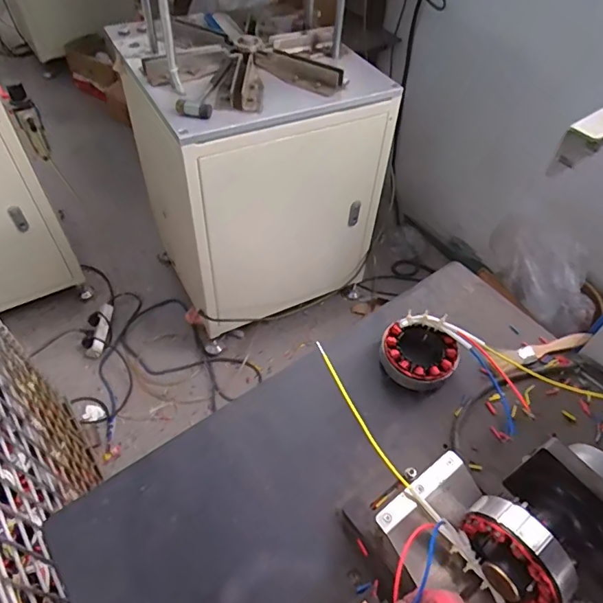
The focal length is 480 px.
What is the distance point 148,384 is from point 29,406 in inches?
19.48

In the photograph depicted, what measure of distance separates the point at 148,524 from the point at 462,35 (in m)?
1.678

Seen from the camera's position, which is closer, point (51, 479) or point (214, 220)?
point (51, 479)

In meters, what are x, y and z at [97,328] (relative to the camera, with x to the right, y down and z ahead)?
(-0.623, 0.083, 1.471)

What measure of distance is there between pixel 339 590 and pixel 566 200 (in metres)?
1.124

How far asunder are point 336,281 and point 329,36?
673mm

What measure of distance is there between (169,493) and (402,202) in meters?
1.701

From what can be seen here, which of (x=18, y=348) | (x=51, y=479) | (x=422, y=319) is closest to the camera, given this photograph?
(x=422, y=319)

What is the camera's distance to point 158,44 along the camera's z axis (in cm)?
108.2

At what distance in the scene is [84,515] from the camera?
0.454 m

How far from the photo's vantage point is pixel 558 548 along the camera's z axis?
1.168 ft

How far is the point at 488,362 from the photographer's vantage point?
1.803 ft

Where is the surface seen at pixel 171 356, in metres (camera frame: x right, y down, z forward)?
(-0.401, 0.170, 1.479)

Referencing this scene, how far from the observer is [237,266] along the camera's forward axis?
4.137 feet

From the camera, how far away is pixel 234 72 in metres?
1.072

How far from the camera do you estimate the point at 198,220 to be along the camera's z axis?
1108 millimetres

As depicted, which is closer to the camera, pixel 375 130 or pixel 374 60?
pixel 375 130

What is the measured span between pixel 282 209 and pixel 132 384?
2.250ft

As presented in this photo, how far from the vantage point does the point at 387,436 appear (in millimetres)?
516

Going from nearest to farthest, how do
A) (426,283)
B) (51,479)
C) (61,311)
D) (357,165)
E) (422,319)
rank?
(422,319), (426,283), (51,479), (357,165), (61,311)

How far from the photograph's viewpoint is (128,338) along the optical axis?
4.975ft

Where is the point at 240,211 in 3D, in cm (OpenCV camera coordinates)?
(-14.5, -21.6, 114.8)

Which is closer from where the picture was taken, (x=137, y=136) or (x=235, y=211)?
(x=235, y=211)
